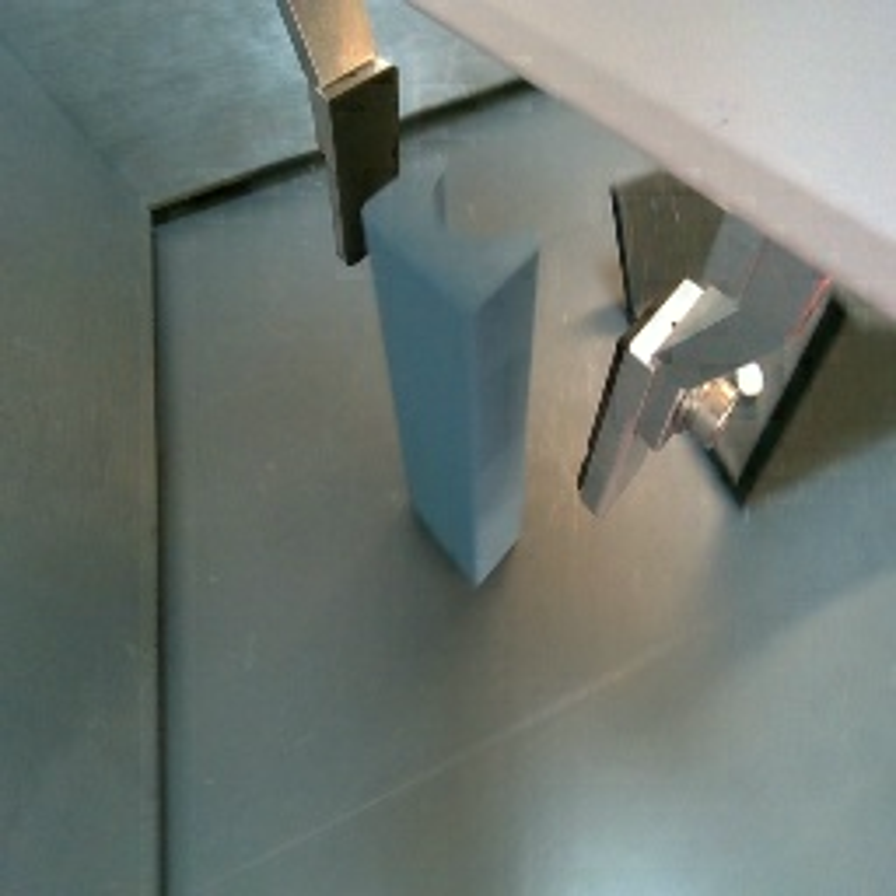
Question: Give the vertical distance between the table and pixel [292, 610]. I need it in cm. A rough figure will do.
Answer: It's 0 centimeters up.

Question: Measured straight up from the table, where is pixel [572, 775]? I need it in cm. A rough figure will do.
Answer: Its height is 0 centimeters.

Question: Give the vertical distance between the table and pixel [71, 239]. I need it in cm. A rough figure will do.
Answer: Its height is 4 centimeters.

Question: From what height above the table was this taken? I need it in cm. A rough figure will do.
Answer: It's 18 centimeters up.

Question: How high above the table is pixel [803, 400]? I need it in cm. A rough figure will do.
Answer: It's 5 centimeters up.

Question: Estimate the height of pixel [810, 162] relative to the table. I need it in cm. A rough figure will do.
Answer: It's 14 centimeters up.

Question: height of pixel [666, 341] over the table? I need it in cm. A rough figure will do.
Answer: Its height is 10 centimeters.

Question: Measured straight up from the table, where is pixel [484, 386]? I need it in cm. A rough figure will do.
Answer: Its height is 8 centimeters.

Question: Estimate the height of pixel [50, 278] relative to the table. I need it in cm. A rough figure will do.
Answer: It's 4 centimeters up.

